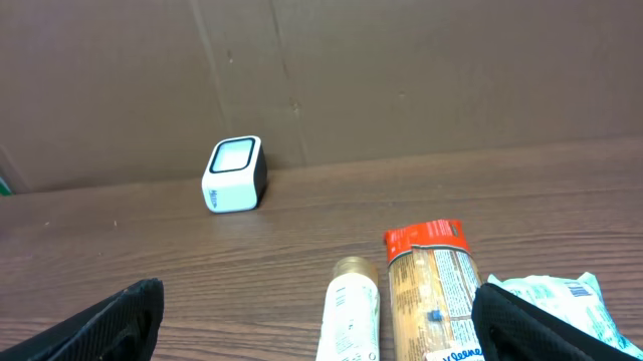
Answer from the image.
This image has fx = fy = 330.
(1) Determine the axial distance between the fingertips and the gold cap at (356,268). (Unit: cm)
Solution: 16.7 centimetres
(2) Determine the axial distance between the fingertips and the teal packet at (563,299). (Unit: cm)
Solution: 12.1 centimetres
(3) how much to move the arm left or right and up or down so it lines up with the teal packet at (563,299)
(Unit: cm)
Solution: 19.1 centimetres right / 12.0 centimetres down
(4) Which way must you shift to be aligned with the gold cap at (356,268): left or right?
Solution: Right
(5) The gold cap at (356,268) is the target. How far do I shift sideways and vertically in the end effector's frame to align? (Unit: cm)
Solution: 3.3 centimetres right / 12.7 centimetres down
